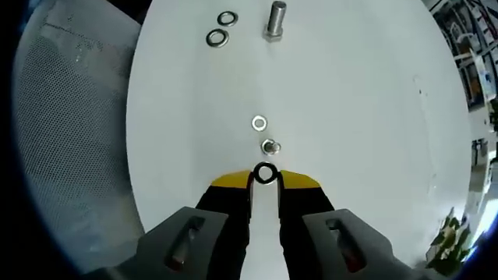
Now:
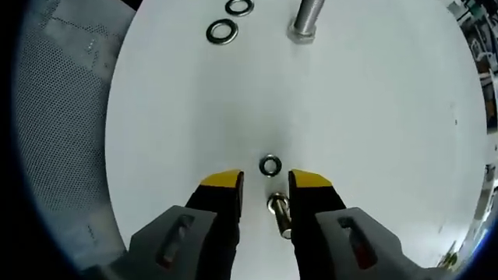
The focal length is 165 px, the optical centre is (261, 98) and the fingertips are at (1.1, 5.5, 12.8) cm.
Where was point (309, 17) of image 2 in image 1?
[276, 23]
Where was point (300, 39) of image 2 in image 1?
[272, 38]
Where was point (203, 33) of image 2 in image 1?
[203, 40]
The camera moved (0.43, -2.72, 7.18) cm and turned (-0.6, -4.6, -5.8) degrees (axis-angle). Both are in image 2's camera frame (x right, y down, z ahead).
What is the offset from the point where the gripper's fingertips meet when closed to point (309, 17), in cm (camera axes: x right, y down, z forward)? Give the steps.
In image 1: (276, 23)
Lens distortion: too large to triangulate
Depth by eye: about 13.4 cm
Right of the camera: about 4.5 cm
Down from the camera: about -7.4 cm
From the fingertips = (right, down, depth) - fingertips = (4.5, -7.4, 13.4) - (1.1, 5.5, 12.8) = (3.4, -12.9, 0.6) cm
Would the fingertips close on that exact spot? no
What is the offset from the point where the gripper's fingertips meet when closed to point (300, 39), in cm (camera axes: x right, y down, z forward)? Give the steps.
In image 1: (272, 38)
Lens distortion: small
With the camera's turn undone = (272, 38) rotated by (0.6, 4.6, 5.8) degrees = (292, 38)
Shift in x = 292 - 300 = -8 px, too small to triangulate
Depth by eye: about 16.0 cm
Right of the camera: about 4.1 cm
Down from the camera: about -6.1 cm
From the fingertips = (right, down, depth) - fingertips = (4.1, -6.1, 16.0) - (1.1, 5.5, 12.8) = (3.0, -11.6, 3.2) cm
Would the fingertips close on that exact spot? no
